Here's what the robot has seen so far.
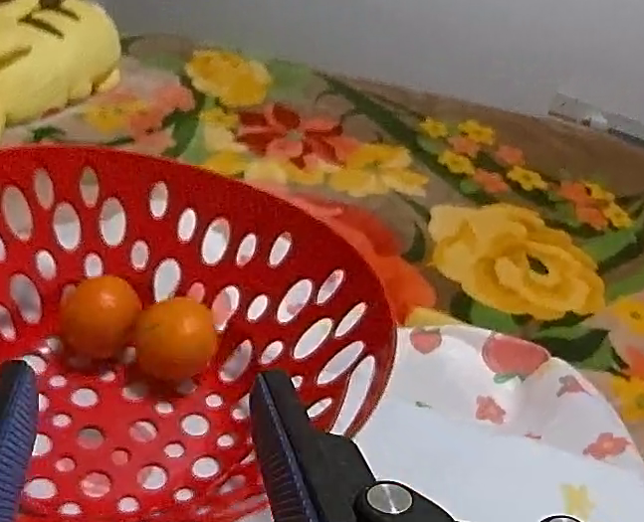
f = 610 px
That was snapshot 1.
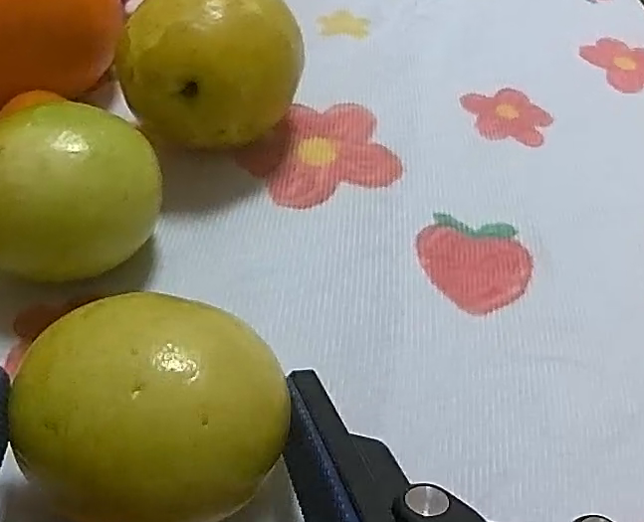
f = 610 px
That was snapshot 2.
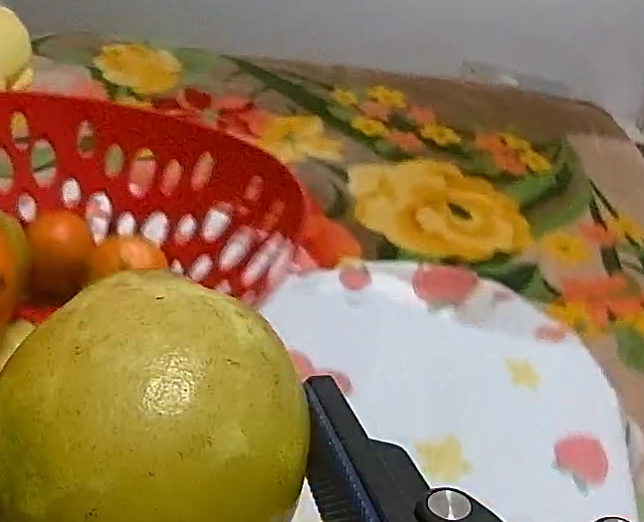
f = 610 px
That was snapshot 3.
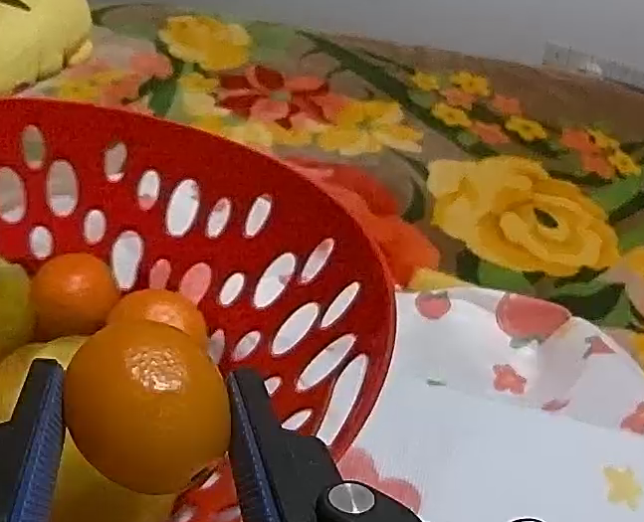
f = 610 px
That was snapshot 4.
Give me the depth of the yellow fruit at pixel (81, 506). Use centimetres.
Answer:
14 cm.
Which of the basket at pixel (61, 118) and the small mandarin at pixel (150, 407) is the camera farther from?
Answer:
The basket.
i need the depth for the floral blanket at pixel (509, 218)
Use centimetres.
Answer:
87 cm.
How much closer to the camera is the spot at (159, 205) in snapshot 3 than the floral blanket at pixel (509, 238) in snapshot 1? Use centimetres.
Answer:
65 cm.
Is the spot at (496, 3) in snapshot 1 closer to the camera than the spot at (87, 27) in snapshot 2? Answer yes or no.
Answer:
No.
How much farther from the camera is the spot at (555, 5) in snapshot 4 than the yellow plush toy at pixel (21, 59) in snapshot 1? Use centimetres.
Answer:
89 cm.
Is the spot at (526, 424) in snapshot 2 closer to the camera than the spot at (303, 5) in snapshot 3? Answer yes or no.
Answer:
Yes.
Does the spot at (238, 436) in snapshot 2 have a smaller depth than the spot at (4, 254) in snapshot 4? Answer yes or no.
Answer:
Yes.
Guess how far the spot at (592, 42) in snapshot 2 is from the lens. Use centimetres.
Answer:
25 cm.
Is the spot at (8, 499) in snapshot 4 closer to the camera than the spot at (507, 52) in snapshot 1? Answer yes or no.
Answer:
Yes.
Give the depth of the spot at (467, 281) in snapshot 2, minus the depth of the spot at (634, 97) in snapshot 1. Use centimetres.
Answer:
-171 cm.
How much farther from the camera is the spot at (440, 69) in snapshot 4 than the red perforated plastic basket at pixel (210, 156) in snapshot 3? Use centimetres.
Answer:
86 cm.
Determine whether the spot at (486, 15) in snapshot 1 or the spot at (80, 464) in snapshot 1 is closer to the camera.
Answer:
The spot at (80, 464) in snapshot 1.
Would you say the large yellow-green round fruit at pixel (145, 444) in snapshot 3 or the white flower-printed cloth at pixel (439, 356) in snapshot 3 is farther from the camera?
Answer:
The white flower-printed cloth.
